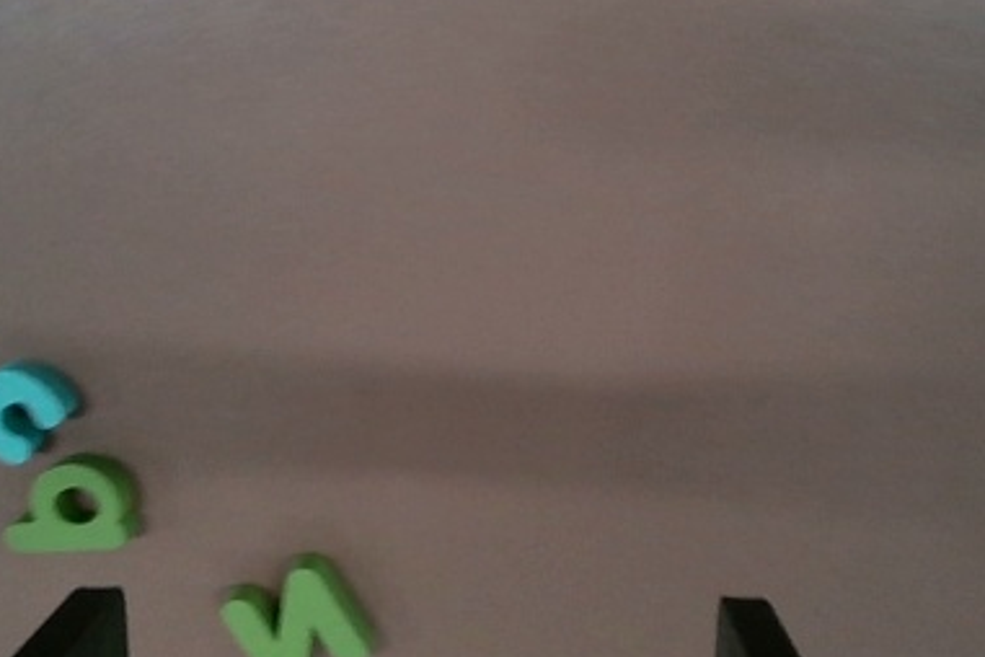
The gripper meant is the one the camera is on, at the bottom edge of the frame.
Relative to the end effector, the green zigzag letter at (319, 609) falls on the left.
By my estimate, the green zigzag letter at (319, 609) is 0.260 m from the camera.
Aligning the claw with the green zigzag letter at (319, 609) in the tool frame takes 0.033 m left and 0.036 m down.
